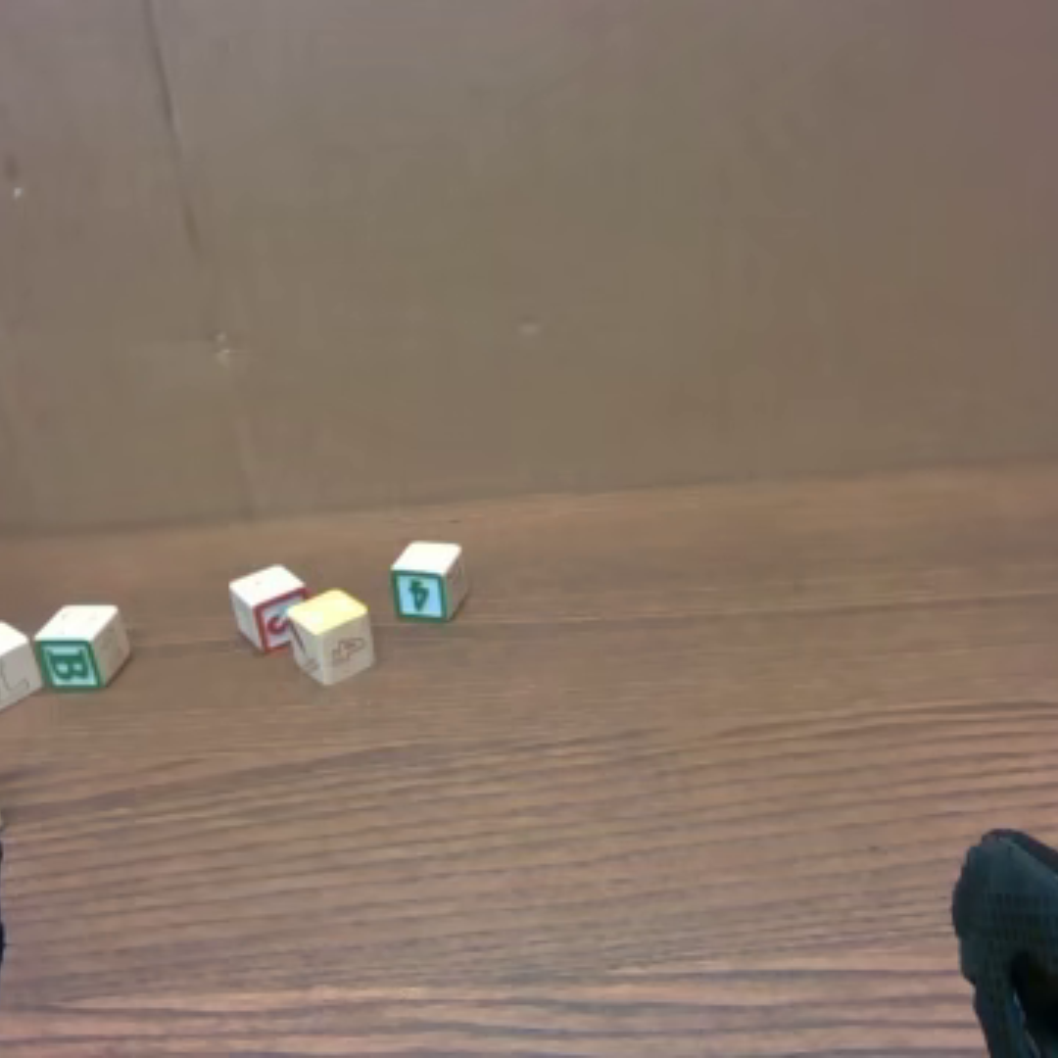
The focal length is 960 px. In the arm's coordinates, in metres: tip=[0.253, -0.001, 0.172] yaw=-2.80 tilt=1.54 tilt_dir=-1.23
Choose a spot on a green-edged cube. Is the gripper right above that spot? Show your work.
Green-edged cube: pixel (430, 568)
Going straight down, the gripper lands: below the image
Gap right in the image ≈ -0.051 m
Gap up in the image ≈ 0.360 m
Image right, in the arm's axes = (cos(yaw), sin(yaw)) = (cos(-2.80), sin(-2.80)) = (-0.942, -0.335)
Image up, in the arm's axes = (-sin(yaw), cos(yaw)) = (0.335, -0.942)
Move = gap right × image right + gap up × image up = -0.051 × (-0.942, -0.335) + 0.360 × (0.335, -0.942) = (0.169, -0.322) m
Goal = tip + move = (0.253, -0.001) + (0.169, -0.322) = (0.422, -0.323) m
Length of the move = √(0.169² + (-0.322)²) = 0.364 m
Lined up (within 0.02 m)? 0.364 ≥ 0.02, so no
